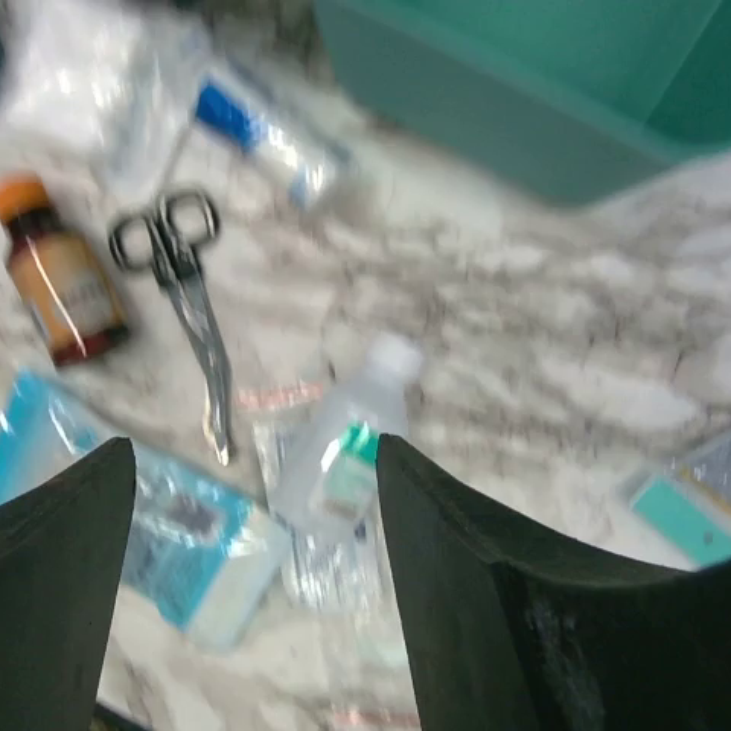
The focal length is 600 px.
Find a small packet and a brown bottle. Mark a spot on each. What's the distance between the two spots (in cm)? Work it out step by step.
Small packet: at (204, 555), depth ~ 32.1 cm
Brown bottle: at (63, 282), depth ~ 29.4 cm
Offset across the image ~ 15.7 cm
Depth offset = 32.1 - 29.4 = 2.7 cm
Total distance = sqrt(offset across the image**2 + depth offset**2) = sqrt(15.7**2 + 2.7**2) = 15.9 cm
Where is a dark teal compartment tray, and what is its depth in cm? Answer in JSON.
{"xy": [482, 69], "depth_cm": 17.7}
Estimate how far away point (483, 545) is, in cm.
7.8
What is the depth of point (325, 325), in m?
0.315
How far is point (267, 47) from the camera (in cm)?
30.6
